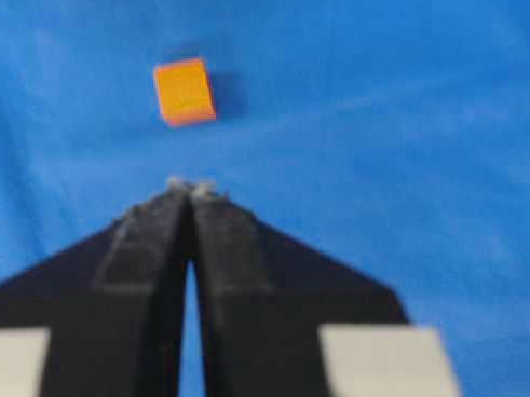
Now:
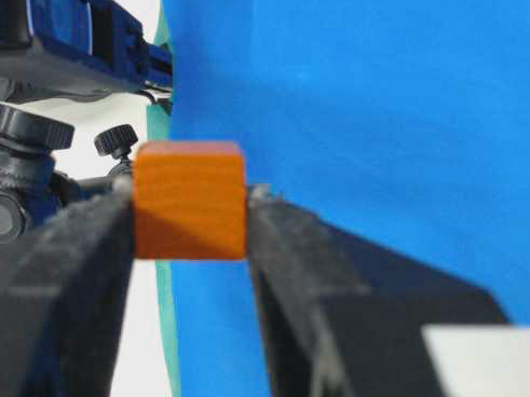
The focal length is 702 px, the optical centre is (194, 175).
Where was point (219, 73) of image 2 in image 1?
out of view
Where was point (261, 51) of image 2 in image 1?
out of view
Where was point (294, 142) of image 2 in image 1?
out of view
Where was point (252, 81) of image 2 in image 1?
out of view
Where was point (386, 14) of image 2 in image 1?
out of view
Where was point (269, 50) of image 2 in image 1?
out of view
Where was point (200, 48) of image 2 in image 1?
out of view
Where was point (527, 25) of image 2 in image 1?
out of view
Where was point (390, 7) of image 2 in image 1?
out of view
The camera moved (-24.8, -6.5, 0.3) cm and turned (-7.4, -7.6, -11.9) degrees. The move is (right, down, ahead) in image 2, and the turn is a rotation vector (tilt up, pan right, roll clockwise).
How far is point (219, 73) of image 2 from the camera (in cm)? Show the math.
Same point in image 1: out of view, so can't triangulate
Depth by eye ≈ 41.4 cm
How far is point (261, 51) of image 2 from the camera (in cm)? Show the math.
Same point in image 1: out of view, so can't triangulate
Depth by eye ≈ 41.5 cm
